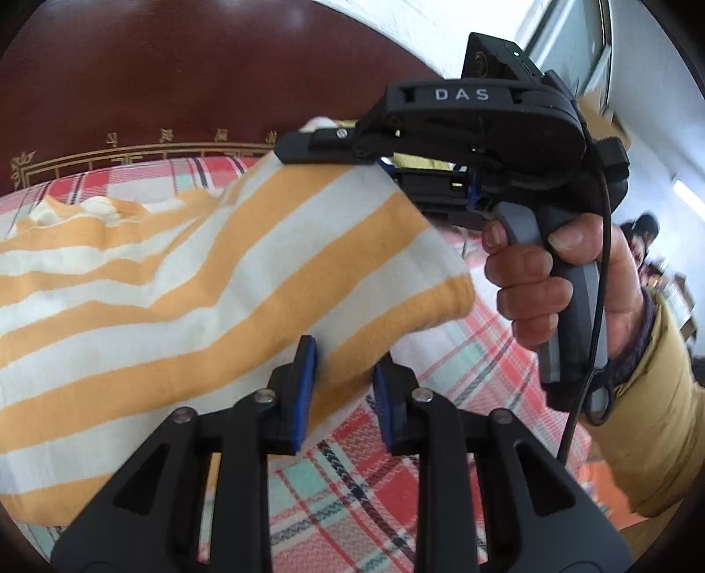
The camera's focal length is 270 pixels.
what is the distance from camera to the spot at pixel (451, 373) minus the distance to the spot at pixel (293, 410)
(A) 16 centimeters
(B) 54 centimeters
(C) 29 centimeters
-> (A)
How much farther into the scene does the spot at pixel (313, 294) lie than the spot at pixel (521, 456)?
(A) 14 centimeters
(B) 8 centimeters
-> (B)
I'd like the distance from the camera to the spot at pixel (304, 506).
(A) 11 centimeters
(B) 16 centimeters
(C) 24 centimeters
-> (A)
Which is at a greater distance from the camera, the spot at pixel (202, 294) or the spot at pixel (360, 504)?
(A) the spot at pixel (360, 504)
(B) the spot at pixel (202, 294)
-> (B)
